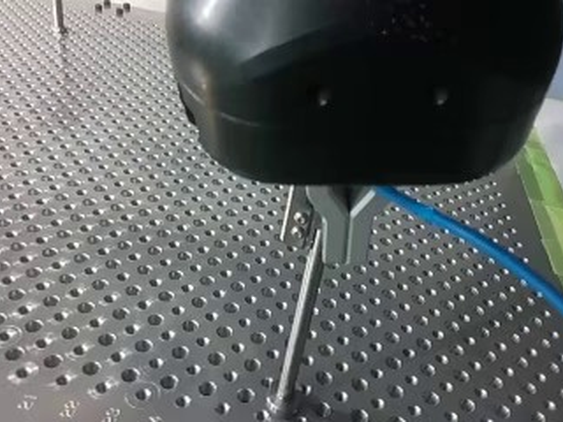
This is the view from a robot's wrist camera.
[request] What's the camera's distance to the thin upright post located at 296,343?
a: 9.7 inches
b: 16.5 inches
[reply] a
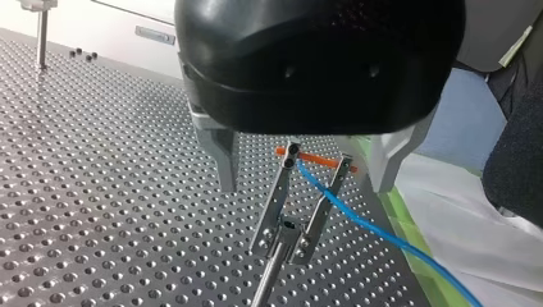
[request] What's the camera's distance to the forked clip located at 275,195?
a: 7.1 inches
b: 5.0 inches
[reply] a
